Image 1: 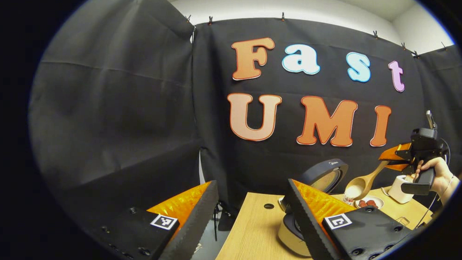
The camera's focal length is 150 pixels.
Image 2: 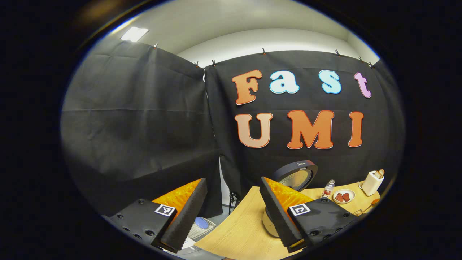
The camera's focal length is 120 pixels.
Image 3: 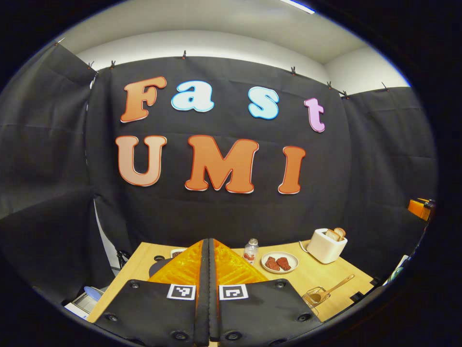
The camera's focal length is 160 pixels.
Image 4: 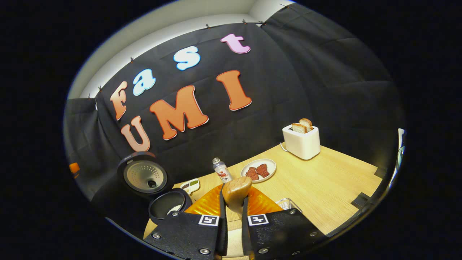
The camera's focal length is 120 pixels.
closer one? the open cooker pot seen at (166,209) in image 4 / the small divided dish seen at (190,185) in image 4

The open cooker pot.

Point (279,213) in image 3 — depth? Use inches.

33.8 inches.

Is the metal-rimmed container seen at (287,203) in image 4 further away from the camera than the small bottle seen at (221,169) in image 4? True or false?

False.

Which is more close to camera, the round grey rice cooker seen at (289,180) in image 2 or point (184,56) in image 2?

The round grey rice cooker seen at (289,180) in image 2.

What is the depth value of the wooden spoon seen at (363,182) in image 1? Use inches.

10.0 inches.

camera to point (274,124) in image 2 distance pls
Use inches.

31.9 inches.

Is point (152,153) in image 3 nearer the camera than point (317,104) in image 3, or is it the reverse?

Point (152,153) in image 3.

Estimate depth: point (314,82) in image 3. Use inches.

32.9 inches.

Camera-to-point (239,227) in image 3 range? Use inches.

32.6 inches.

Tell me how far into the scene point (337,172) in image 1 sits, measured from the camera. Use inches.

14.5 inches.

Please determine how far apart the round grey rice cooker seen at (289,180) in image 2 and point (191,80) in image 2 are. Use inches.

42.2 inches.

